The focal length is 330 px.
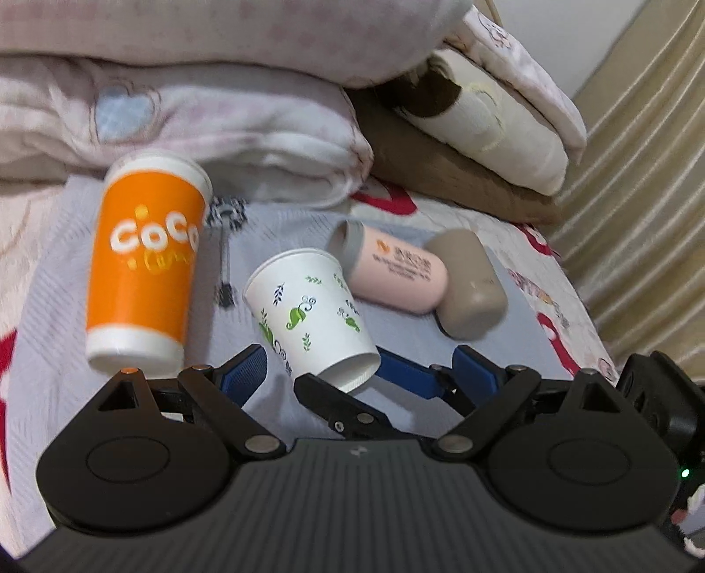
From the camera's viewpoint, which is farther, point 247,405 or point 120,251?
point 247,405

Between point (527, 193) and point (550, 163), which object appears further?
point (527, 193)

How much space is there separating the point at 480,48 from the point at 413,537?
1.775 feet

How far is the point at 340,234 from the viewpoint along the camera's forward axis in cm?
28.7

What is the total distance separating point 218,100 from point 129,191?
0.400 ft

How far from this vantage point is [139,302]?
0.456ft

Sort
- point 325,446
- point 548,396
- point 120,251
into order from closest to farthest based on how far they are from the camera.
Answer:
point 325,446, point 548,396, point 120,251

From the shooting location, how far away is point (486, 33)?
365 mm

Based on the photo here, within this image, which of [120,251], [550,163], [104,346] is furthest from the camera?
[550,163]

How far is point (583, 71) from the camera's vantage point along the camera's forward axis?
2.963 ft

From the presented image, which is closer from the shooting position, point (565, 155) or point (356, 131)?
point (356, 131)

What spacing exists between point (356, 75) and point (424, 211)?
0.933ft

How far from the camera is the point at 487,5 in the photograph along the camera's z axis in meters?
0.624

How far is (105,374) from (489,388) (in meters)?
0.202

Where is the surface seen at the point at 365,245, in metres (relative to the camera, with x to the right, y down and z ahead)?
(0.008, -0.022, 0.265)

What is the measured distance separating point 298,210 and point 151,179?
0.542 feet

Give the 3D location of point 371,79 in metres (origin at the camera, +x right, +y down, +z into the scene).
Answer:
(0.016, -0.202, 0.302)

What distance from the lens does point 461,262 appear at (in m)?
0.318

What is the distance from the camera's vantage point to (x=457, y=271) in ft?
1.029

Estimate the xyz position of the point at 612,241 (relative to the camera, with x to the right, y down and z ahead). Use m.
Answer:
(0.873, -0.108, 0.868)

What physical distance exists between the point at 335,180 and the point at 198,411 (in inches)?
12.16

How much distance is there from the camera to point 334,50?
0.240 metres

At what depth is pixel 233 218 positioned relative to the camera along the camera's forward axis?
27.7 cm
